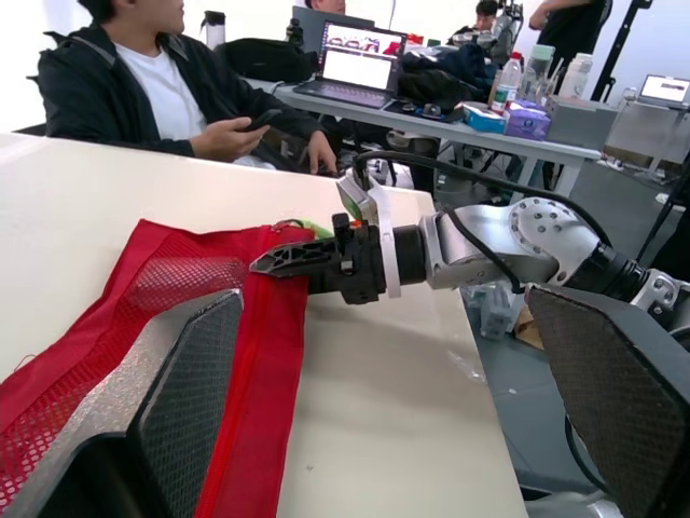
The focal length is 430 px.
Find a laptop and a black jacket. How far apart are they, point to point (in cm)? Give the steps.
Laptop: pixel (360, 67), depth ≈ 150.8 cm
Black jacket: pixel (94, 99), depth ≈ 83.0 cm
Difference across the image ≈ 66.2 cm
Depth difference = 150.8 − 83.0 = 67.8 cm
Distance = √(difference across the image² + depth difference²) = √(66.2² + 67.8²) = 94.8 cm
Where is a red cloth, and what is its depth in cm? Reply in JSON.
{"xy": [168, 267], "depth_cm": 36.0}
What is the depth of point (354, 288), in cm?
33.0
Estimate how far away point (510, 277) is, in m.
0.309
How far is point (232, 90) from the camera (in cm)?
116.3
